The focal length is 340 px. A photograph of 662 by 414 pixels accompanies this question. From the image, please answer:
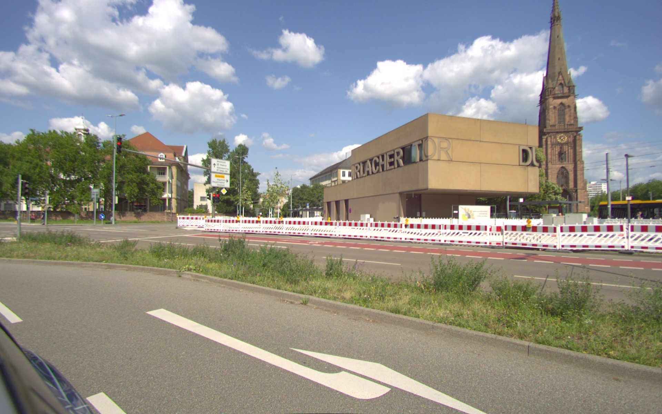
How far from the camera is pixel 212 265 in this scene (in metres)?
9.47

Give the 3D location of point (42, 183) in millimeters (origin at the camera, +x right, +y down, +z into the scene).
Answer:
(-50361, -3851, 61109)

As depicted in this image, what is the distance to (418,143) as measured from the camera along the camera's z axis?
73.7ft

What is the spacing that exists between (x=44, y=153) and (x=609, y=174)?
92.1 metres

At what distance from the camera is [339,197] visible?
121 feet

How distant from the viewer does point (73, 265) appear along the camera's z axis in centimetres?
947

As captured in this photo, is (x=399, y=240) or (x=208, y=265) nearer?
(x=208, y=265)

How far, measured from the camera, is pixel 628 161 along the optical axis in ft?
62.6

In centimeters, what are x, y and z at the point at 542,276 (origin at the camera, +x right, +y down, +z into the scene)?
(527, 167, 839)

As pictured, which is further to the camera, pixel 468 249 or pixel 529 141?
pixel 529 141

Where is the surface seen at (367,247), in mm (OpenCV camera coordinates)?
(1840, 1808, 15190)

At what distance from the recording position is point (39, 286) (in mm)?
6880

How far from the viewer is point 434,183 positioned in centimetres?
2153

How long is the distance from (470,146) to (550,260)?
42.5 ft

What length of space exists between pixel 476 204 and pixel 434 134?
8789 millimetres

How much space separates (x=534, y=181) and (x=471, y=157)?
5.55m

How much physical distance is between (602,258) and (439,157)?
37.9ft

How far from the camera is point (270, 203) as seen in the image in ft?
136

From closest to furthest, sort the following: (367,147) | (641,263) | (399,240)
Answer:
(641,263), (399,240), (367,147)

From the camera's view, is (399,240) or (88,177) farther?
(88,177)

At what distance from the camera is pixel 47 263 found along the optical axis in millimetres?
9748

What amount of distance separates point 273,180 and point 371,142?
10.0 m

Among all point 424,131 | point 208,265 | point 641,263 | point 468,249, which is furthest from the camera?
point 424,131
